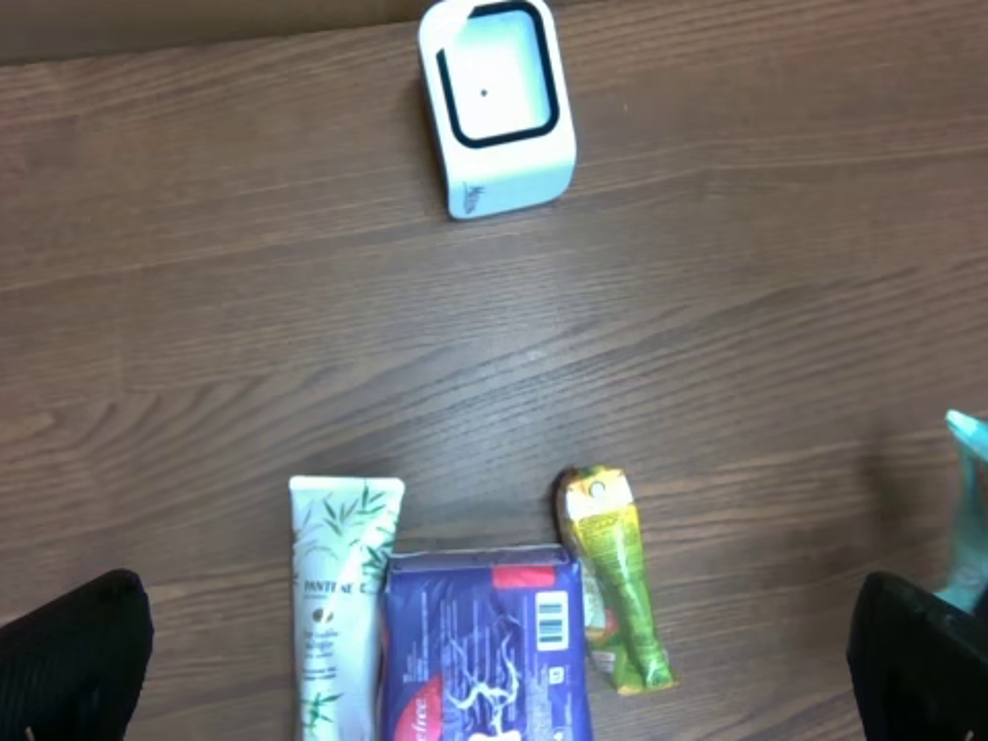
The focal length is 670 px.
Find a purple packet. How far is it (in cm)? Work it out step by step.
Position in the image: (482, 606)
Edge pixels: (390, 643), (583, 643)
Size in the image = 583 - 390 = 193 px
True size: about 11.4 cm
Distance = focal length * true size / size in the image = 670 * 11.4 / 193 = 39.6 cm
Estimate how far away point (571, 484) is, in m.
0.416
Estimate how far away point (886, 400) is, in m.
0.499
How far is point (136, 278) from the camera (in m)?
0.460
